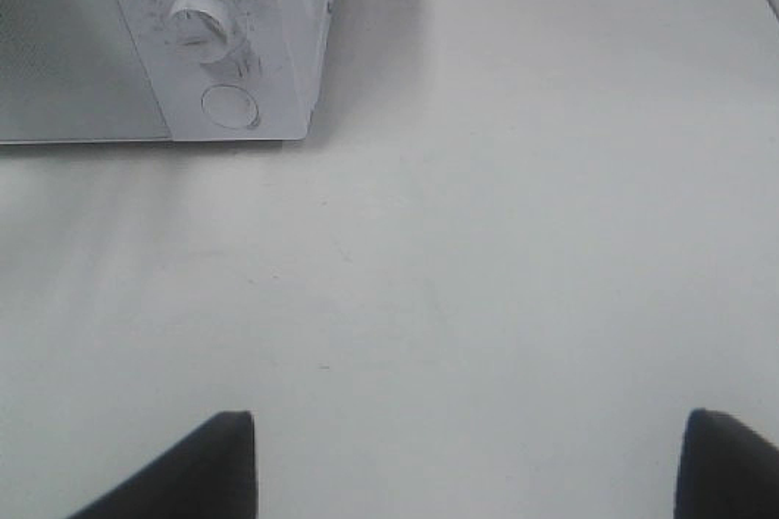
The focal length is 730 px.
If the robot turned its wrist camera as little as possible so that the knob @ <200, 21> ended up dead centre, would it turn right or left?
Left.
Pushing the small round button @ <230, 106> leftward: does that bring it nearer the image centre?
No.
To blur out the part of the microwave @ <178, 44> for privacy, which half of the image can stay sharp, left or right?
Right.
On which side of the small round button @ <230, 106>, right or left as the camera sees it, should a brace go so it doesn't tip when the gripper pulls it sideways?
Right.
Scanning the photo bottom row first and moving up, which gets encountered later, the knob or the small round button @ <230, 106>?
The knob.
